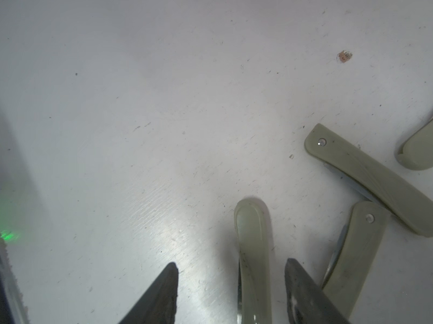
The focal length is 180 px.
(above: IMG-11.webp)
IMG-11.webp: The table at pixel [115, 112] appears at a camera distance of 17.0 cm.
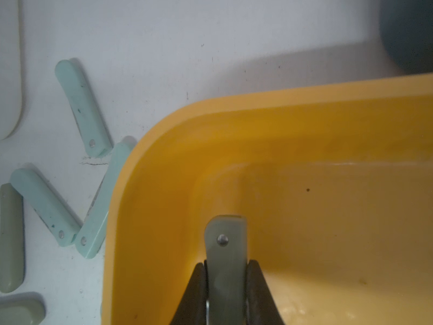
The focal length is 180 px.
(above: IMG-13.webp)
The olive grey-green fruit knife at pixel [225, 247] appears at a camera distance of 8.1 cm.
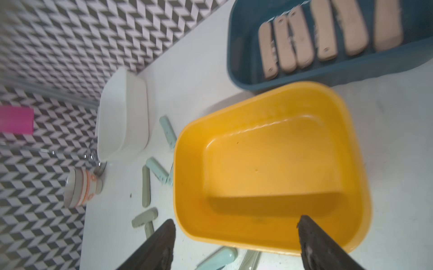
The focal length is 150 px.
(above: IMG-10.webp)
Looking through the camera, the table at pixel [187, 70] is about 35.9 cm away.
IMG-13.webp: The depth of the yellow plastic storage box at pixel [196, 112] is 7.2 cm.
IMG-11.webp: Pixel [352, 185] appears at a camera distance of 13.3 cm.
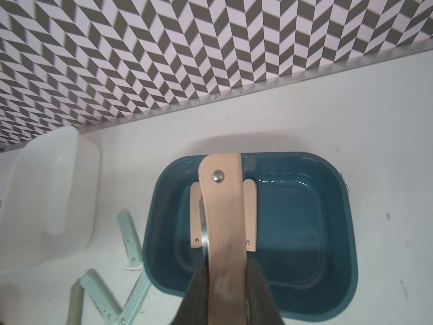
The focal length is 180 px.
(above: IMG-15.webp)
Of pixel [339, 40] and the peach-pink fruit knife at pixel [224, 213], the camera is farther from pixel [339, 40].
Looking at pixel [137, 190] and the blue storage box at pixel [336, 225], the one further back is pixel [137, 190].
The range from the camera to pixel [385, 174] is 25.8 cm.
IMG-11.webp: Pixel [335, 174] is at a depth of 13.7 cm.
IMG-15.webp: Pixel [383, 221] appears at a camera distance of 23.7 cm.
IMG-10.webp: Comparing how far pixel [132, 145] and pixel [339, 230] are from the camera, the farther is pixel [132, 145].
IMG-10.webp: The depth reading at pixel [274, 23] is 25.1 cm.
